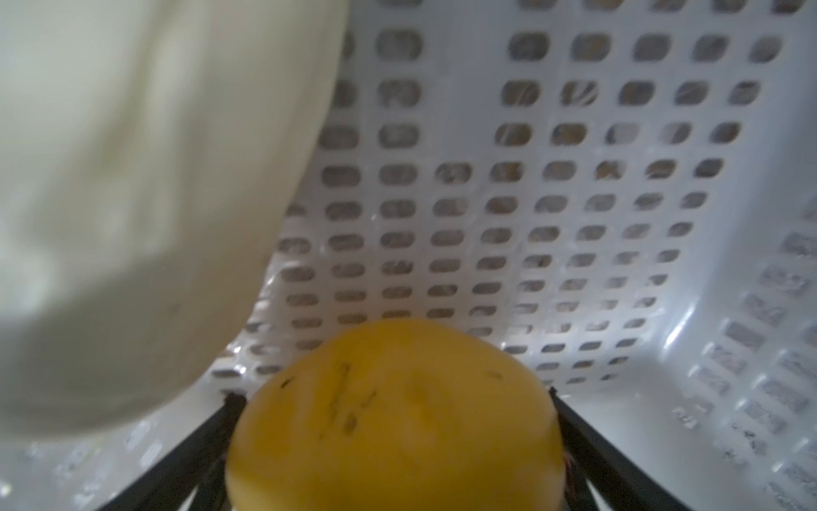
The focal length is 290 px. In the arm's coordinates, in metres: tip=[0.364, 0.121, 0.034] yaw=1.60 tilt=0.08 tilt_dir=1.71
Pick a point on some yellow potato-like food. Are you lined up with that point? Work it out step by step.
Yellow potato-like food: pixel (367, 394)
Going straight down, the gripper lands at: (387, 368)
Gap right in the image ≈ -0.007 m
Gap up in the image ≈ 0.026 m (measured in the arm's xy plane; from this camera angle, the point appears below the landing spot)
Image right, in the arm's axes = (cos(yaw), sin(yaw)) = (cos(1.60), sin(1.60)) = (-0.029, 1.000)
Image up, in the arm's axes = (-sin(yaw), cos(yaw)) = (-1.000, -0.029)
Move = gap right * image right + gap up * image up = -0.007 * (-0.029, 1.000) + 0.026 * (-1.000, -0.029) = (-0.026, -0.008) m
Target = tip + move = (0.364, 0.121) + (-0.026, -0.008) = (0.338, 0.113) m
Distance to move = sqrt((-0.026)^2 + (-0.008)^2) = 0.027 m
Lined up (within 0.02 m)? 0.027 >= 0.02, so no
